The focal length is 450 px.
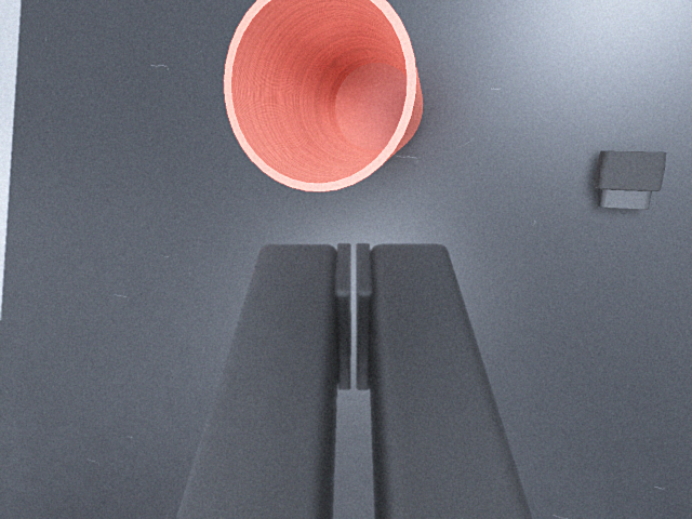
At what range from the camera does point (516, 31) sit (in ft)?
0.697

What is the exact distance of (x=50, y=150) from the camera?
31.5cm

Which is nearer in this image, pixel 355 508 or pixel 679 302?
pixel 679 302

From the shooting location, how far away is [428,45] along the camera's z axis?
225 millimetres

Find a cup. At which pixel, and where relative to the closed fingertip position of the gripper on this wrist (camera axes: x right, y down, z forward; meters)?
(321, 90), offset (-0.014, -0.092, 0.140)

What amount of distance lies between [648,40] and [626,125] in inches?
1.43

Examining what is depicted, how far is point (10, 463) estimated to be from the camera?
1.375 feet

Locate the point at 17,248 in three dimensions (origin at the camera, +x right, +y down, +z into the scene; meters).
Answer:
(-0.256, -0.009, 0.348)

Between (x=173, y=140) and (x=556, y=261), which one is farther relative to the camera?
(x=173, y=140)

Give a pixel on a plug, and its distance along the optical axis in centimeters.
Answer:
(628,178), 20.2 centimeters

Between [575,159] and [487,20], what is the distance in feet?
0.262

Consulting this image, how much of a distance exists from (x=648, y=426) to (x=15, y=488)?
0.528 m

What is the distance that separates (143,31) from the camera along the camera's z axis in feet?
0.890

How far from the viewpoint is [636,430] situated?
0.787 ft

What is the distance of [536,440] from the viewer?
25.8 cm

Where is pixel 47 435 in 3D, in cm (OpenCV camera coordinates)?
(-26.3, 15.4, 39.2)

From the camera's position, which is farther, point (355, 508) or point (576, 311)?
point (355, 508)

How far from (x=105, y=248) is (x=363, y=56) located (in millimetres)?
227

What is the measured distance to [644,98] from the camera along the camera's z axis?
204mm
